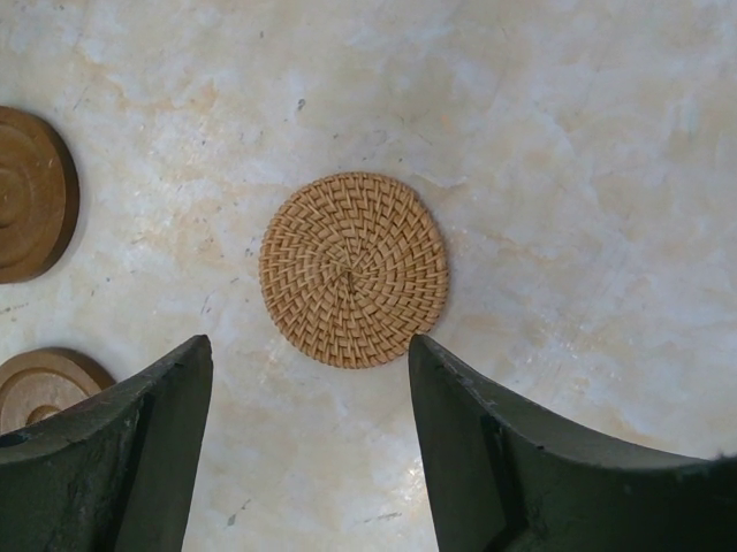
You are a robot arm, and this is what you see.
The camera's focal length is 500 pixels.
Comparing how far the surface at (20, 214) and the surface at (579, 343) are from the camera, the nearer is the surface at (579, 343).
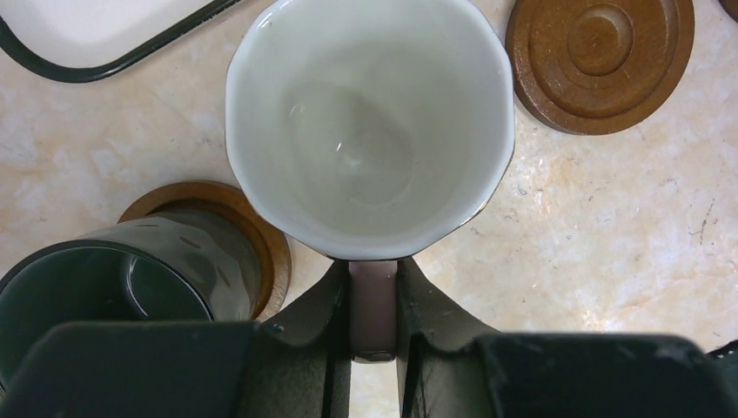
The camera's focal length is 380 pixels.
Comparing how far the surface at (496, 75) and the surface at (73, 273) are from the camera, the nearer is the surface at (496, 75).
